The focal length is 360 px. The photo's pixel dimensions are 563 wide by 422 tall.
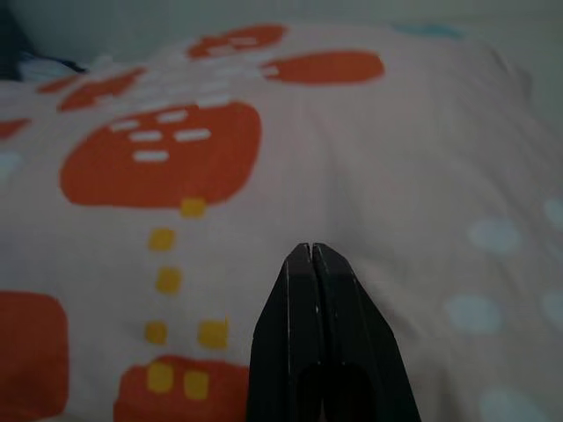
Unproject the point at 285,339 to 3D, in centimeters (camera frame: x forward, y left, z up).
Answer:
(7.0, -0.1, -2.5)

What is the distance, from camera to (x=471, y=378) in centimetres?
9.3

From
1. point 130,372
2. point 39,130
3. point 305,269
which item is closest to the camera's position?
point 305,269

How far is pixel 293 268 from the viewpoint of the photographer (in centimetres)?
9.0

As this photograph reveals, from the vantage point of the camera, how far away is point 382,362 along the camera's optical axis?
0.066 m

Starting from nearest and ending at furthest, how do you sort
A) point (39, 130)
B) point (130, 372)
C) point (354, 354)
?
point (354, 354) → point (130, 372) → point (39, 130)

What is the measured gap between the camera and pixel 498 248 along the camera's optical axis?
0.112 m

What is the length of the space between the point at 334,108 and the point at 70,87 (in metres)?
0.227

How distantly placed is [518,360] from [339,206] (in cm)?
6.6

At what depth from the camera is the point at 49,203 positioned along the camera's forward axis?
157mm

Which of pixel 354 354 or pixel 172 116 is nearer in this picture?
pixel 354 354

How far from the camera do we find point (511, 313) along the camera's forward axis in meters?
0.101

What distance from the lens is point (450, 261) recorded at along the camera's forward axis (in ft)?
0.360

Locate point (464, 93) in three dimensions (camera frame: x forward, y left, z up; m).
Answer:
(0.167, -0.087, 0.055)

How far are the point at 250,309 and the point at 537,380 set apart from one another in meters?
0.079

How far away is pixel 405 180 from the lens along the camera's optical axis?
12.8cm

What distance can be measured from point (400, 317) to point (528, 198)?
0.068 m

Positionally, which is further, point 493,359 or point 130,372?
point 130,372

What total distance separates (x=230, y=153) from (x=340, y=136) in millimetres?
46

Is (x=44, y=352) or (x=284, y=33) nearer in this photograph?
(x=44, y=352)

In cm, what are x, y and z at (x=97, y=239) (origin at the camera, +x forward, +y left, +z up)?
(13.8, 7.0, -1.1)

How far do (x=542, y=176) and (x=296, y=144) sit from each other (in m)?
0.095

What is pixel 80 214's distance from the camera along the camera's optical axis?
14.7 cm
